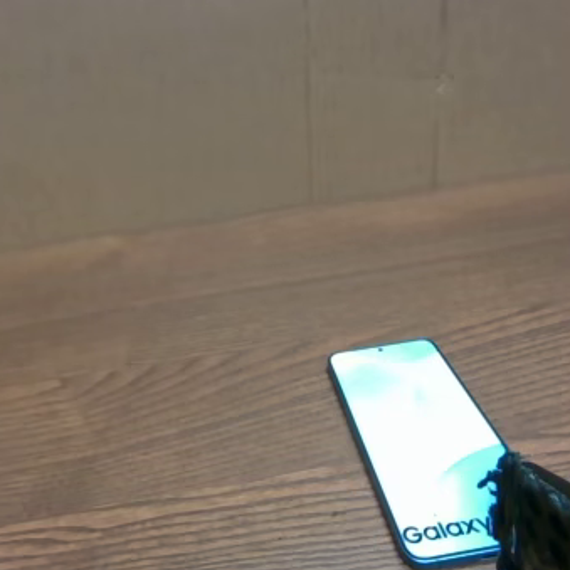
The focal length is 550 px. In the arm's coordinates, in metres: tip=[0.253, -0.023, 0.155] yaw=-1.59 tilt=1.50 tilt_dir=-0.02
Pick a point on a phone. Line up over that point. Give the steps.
Phone: at (427, 439)
Spot straight below the gripper: below the picture
Offset right in the picture ≈ 0.093 m
Offset up in the picture ≈ 0.155 m
Picture right, in the arm's axes = (cos(yaw), sin(yaw)) = (cos(-1.59), sin(-1.59)) = (-0.019, -1.000)
Picture up, in the arm's axes = (-sin(yaw), cos(yaw)) = (1.000, -0.019)
Move = offset right * picture right + offset up * picture up = 0.093 * (-0.019, -1.000) + 0.155 * (1.000, -0.019) = (0.153, -0.096) m
Goal = tip + move = (0.253, -0.023) + (0.153, -0.096) = (0.406, -0.119) m
Length of the move = sqrt(0.153^2 + (-0.096)^2) = 0.181 m
Lined up already (within 0.02 m)? 0.181 >= 0.02, so no
